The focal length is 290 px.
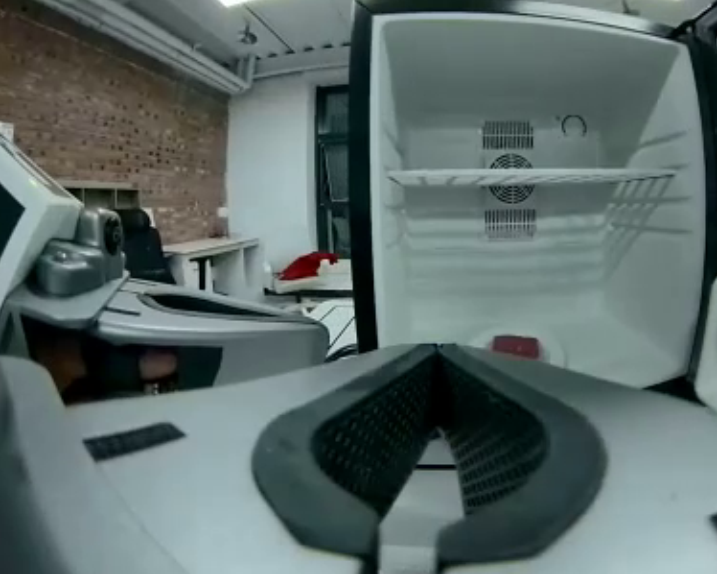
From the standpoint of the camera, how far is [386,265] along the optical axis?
284mm

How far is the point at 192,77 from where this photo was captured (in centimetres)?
264.5

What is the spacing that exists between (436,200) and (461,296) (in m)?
0.164

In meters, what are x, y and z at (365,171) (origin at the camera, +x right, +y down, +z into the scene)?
(0.003, -0.102, 0.251)

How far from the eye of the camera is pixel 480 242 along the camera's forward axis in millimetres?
435

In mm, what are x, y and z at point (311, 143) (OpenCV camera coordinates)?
(-619, -1639, 3194)

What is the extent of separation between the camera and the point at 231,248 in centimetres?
295.0

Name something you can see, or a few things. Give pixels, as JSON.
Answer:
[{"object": "wire shelf", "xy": [528, 179]}]

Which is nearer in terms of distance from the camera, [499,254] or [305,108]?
[499,254]

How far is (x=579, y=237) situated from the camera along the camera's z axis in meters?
0.390

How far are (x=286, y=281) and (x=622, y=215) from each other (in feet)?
8.094

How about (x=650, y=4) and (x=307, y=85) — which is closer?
(x=650, y=4)

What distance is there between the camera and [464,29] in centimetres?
19.9

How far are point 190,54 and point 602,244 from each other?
11.129 feet

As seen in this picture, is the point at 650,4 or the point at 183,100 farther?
the point at 183,100

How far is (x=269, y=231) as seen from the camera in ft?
11.353

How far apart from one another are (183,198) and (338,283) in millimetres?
1893

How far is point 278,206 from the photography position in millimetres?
3363
